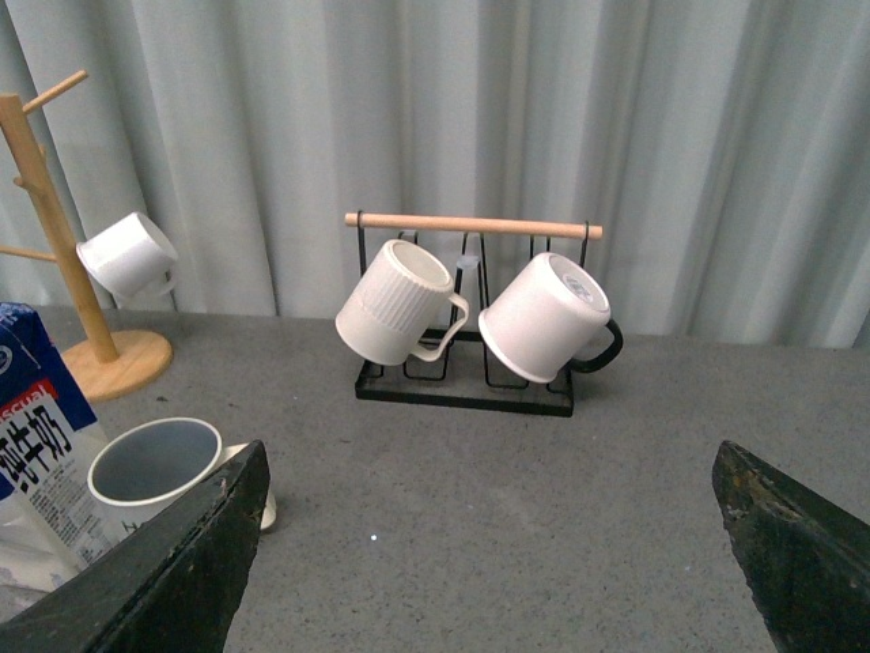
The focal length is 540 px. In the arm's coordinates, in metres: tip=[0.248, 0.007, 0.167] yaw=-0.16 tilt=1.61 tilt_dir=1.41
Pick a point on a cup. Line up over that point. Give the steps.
Cup: at (405, 285)
Where the gripper would land: below the image
Offset right in the image ≈ -0.040 m
Offset up in the image ≈ 0.364 m
Image right, in the arm's axes = (cos(yaw), sin(yaw)) = (cos(-0.16), sin(-0.16)) = (0.987, -0.159)
Image up, in the arm's axes = (-sin(yaw), cos(yaw)) = (0.159, 0.987)
Move = offset right * image right + offset up * image up = -0.040 * (0.987, -0.159) + 0.364 * (0.159, 0.987) = (0.018, 0.366) m
New position = tip + move = (0.248, 0.007) + (0.018, 0.366) = (0.266, 0.373) m
Length of the move = sqrt(0.018^2 + 0.366^2) = 0.366 m
Lined up before moving (within 0.02 m)? 0.366 >= 0.02, so no
